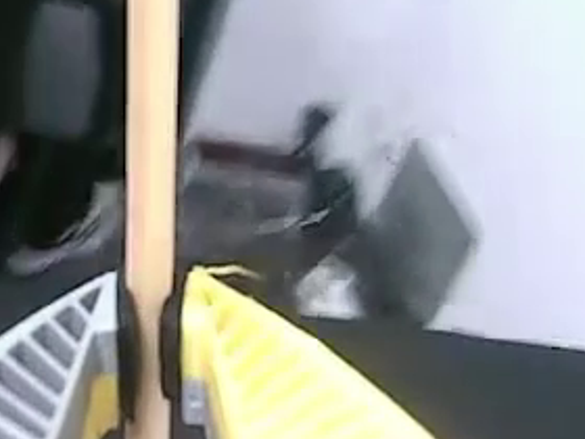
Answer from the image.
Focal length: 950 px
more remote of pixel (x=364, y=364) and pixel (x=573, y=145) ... Pixel (x=573, y=145).
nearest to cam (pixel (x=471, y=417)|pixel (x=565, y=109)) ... Pixel (x=471, y=417).
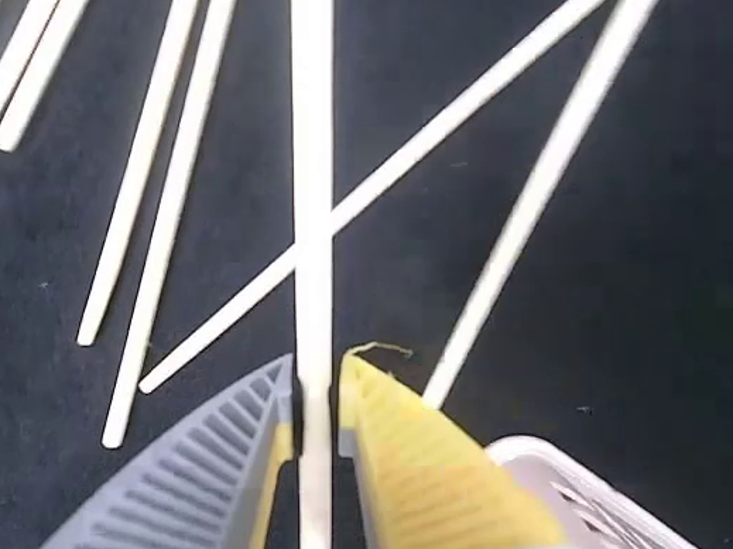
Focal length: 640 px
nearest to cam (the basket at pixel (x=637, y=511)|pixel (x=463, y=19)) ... Pixel (x=463, y=19).
